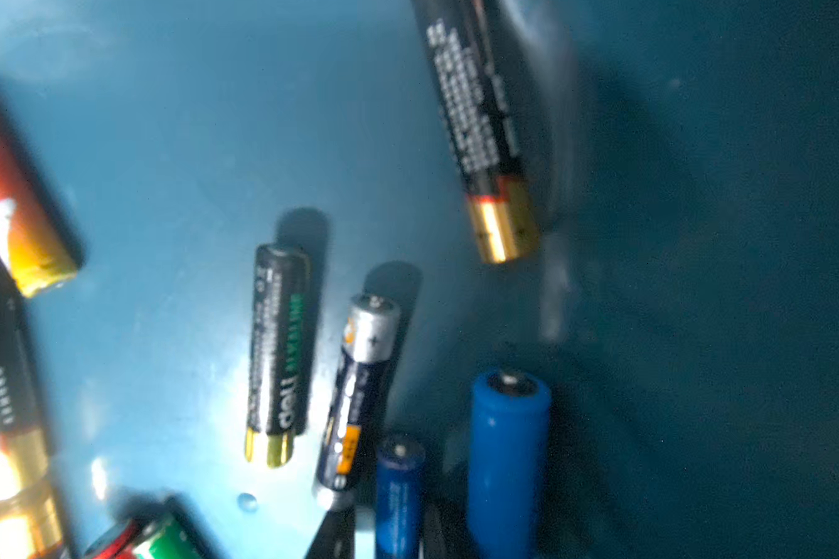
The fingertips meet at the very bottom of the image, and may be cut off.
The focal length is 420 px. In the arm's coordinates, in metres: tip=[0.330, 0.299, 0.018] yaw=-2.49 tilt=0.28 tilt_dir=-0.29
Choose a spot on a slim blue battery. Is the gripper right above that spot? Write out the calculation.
Slim blue battery: pixel (397, 546)
Where the gripper would land: (370, 531)
Gap right in the picture ≈ 0.007 m
Gap up in the picture ≈ 0.004 m
Picture right, in the arm's axes = (cos(yaw), sin(yaw)) = (cos(-2.49), sin(-2.49)) = (-0.795, -0.606)
Picture up, in the arm's axes = (-sin(yaw), cos(yaw)) = (0.606, -0.795)
Move = gap right × picture right + gap up × picture up = 0.007 × (-0.795, -0.606) + 0.004 × (0.606, -0.795) = (-0.003, -0.007) m
Goal = tip + move = (0.330, 0.299) + (-0.003, -0.007) = (0.327, 0.292) m
Length of the move = √((-0.003)² + (-0.007)²) = 0.008 m
Lined up (within 0.02 m)? 0.008 < 0.02, so yes
